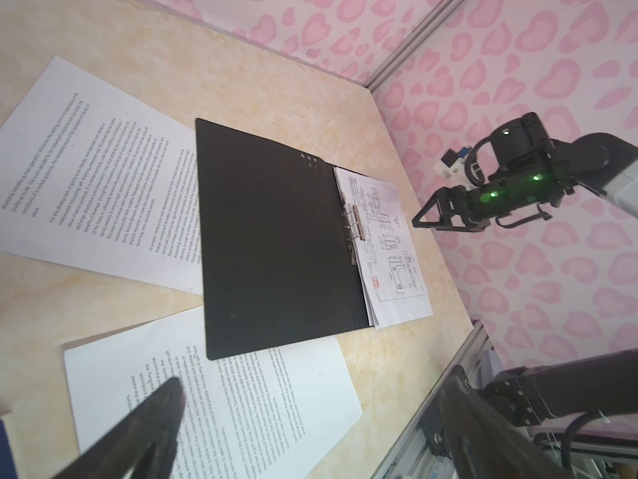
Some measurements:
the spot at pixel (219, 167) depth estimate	0.374 m
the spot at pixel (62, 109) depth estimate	0.274 m
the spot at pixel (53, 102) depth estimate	0.271 m
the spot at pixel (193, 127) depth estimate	0.371 m
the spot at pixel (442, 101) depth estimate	0.746 m
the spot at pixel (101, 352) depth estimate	0.229 m
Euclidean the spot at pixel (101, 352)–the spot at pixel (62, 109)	0.240 m
